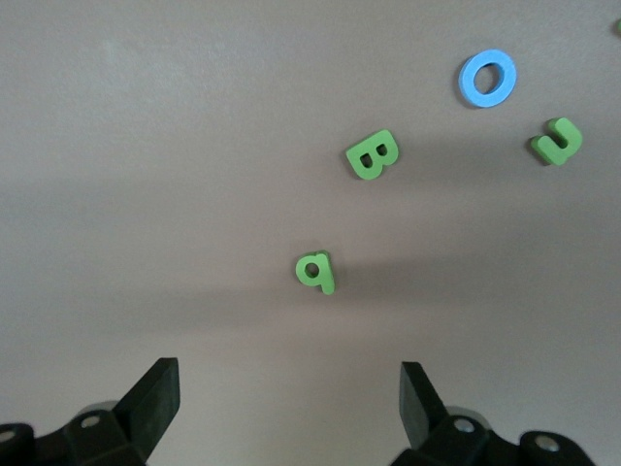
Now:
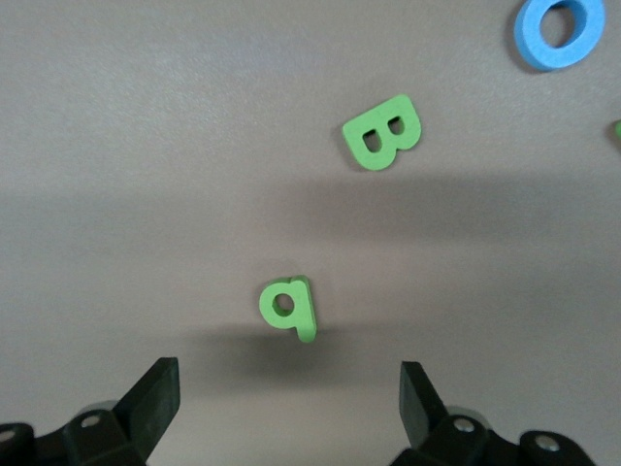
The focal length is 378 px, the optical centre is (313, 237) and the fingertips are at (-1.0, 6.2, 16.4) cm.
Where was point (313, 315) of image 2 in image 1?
[332, 277]
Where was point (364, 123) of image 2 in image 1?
[360, 149]
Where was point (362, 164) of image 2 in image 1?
[360, 176]
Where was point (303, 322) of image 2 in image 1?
[325, 282]
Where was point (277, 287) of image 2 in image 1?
[307, 259]
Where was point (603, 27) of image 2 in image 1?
[515, 80]
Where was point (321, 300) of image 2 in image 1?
[337, 266]
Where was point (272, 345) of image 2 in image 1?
[304, 297]
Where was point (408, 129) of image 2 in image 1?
[389, 152]
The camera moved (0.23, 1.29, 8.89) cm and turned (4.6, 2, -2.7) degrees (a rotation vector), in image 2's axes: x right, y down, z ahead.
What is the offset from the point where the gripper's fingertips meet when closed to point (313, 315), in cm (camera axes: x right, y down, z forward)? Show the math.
Same point in image 1: (332, 277)
Lens distortion: small
Without the rotation = (332, 277) rotated by (-4.6, -2, 2.7) degrees = (316, 309)
Parallax in y = 309 - 315 = -6 px, too small to triangulate
Estimated depth ≈ 18.6 cm
Right of the camera = (x - centre x) × depth / focal length = (313 - 313) × 18.6 / 378 = 0.0 cm
Down from the camera = (y - centre y) × depth / focal length = (315 - 237) × 18.6 / 378 = 3.8 cm
Offset = (right, down, depth) - fingertips = (0.0, 3.8, 18.6) - (-1.0, 6.2, 16.4) = (1.0, -2.4, 2.2) cm
If I closed now, would that point be between the fingertips? no
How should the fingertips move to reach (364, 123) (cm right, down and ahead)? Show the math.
Same point in image 1: (360, 149)
Lens distortion: small
Without the rotation = (360, 149) rotated by (-4.6, -2, 2.7) degrees = (349, 183)
Parallax in y = 183 - 123 = 60 px
Pixels from centre = 183 - 237 = -54 px
Depth = (focal length × move down - pixels from centre × move ahead) / parallax = (378 × 1.29 - (-54) × 8.89) / 60 = (487.62 - (-480.06)) / 60 = 967.68 / 60 = 16.1 cm
Right of the camera = (x - centre x) × depth / focal length = (364 - 313) × 16.1 / 378 = 2.2 cm
Down from the camera = (y - centre y) × depth / focal length = (123 - 237) × 16.1 / 378 = -4.9 cm
Offset = (right, down, depth) - fingertips = (2.2, -4.9, 16.1) - (-1.0, 6.2, 16.4) = (3.2, -11.1, -0.3) cm
If I closed now, would that point be between the fingertips? no
